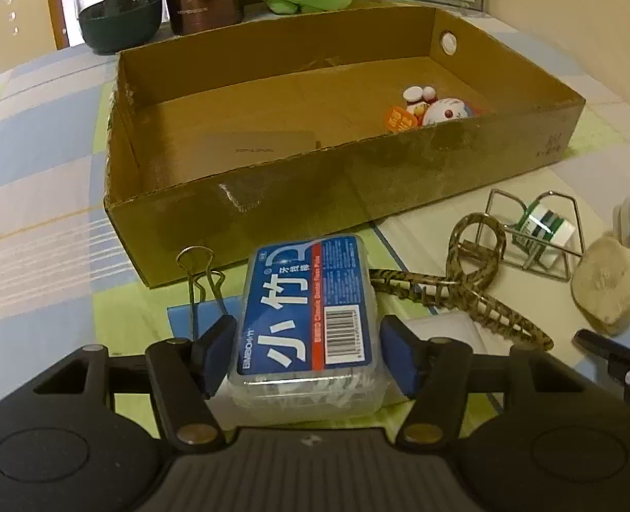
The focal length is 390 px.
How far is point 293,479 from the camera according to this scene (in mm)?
52

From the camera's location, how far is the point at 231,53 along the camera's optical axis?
0.319 meters

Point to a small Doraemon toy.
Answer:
[443, 111]

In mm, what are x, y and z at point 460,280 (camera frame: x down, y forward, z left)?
(13, 188, -74)

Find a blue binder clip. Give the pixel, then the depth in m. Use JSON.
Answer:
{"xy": [182, 321], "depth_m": 0.174}

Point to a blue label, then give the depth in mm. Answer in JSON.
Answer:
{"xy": [305, 315], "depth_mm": 146}

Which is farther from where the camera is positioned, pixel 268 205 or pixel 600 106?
pixel 600 106

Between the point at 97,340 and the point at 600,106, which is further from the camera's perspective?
the point at 600,106

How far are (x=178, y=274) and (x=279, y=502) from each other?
0.172 meters

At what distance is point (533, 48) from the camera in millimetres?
464

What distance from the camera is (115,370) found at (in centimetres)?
8.7

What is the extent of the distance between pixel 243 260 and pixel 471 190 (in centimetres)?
16.5

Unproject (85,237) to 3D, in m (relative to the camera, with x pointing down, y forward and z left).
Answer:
(-0.010, 0.225, 0.153)

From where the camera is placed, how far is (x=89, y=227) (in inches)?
9.08

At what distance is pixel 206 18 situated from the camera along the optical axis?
1.439 ft

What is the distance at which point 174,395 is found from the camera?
0.242 feet

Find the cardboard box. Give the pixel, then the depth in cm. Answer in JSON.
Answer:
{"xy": [321, 181], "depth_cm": 19.0}

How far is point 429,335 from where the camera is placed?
0.569 ft

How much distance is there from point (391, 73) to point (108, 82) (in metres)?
0.320

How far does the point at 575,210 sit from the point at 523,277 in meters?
0.095

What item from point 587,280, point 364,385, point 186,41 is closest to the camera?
point 364,385
